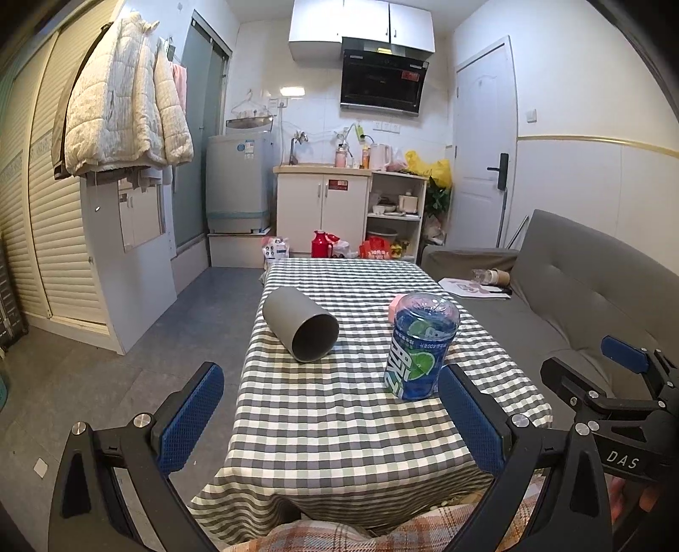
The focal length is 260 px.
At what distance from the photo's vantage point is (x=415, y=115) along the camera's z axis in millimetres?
1963

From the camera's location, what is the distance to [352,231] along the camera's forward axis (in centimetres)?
204.3

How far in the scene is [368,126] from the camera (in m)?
2.032

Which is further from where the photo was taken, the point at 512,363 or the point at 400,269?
the point at 400,269

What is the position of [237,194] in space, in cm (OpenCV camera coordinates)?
(-70.8, -73.6, 181.6)

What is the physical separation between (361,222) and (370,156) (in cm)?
59.1

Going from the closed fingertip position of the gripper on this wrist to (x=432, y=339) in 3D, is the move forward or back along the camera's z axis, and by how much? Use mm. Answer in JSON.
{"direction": "forward", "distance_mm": 108}

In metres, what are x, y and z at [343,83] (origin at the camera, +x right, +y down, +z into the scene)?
(0.120, -1.799, 1.738)

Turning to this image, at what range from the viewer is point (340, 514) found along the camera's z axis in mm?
197

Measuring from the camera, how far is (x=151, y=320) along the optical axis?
1.194m

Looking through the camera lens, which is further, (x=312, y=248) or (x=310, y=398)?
(x=312, y=248)

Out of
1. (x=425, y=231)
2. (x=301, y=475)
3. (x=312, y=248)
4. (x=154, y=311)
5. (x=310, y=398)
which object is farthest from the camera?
(x=425, y=231)

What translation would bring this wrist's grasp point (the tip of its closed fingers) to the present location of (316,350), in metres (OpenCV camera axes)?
(-0.018, 0.046, 0.217)

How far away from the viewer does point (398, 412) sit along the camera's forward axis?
26.0 cm

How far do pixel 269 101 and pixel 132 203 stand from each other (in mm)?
1680

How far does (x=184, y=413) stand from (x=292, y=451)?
0.584ft

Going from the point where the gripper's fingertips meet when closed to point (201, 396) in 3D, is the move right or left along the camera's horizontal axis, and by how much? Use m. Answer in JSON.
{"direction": "left", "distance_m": 0.048}

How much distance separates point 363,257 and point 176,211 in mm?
1406

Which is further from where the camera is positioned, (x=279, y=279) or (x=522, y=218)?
(x=522, y=218)

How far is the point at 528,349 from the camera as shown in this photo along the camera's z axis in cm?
67.7

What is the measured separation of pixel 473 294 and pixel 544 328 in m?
0.366

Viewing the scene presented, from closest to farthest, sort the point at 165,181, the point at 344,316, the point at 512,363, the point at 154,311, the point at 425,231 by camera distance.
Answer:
the point at 512,363
the point at 344,316
the point at 165,181
the point at 154,311
the point at 425,231

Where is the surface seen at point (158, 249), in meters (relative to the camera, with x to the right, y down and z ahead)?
(-0.981, -0.235, 1.246)

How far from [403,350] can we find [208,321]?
1288 mm

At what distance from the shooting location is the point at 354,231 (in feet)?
6.705

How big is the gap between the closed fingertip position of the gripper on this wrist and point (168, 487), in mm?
99

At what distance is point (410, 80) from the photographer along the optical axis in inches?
66.01
